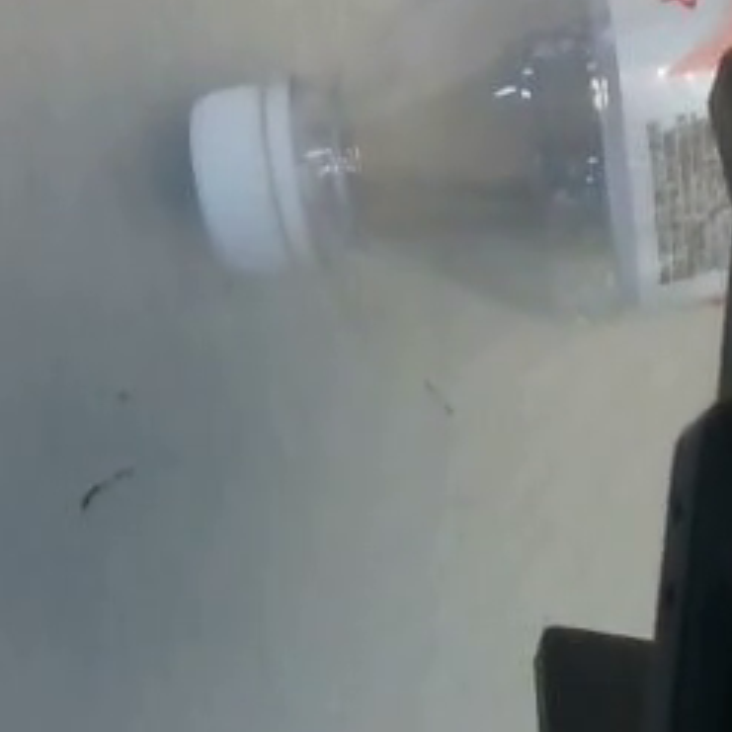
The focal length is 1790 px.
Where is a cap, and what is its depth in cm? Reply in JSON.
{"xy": [253, 211], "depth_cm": 31.6}
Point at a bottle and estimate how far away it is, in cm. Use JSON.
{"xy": [517, 140], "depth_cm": 31.7}
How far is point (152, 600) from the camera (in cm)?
43.0
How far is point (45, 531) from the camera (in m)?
0.415
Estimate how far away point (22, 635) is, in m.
0.435
